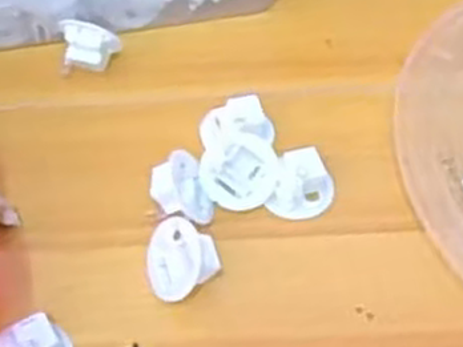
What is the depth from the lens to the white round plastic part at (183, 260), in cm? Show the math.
Edges: (178, 215), (178, 302)
Real size across the line of sight ≈ 3.5 cm
Size in the image = 302 - 215 = 87 px
Focal length ≈ 980 px
Distance from the camera = focal length × real size / size in the image = 980 × 3.5 / 87 = 39.4 cm
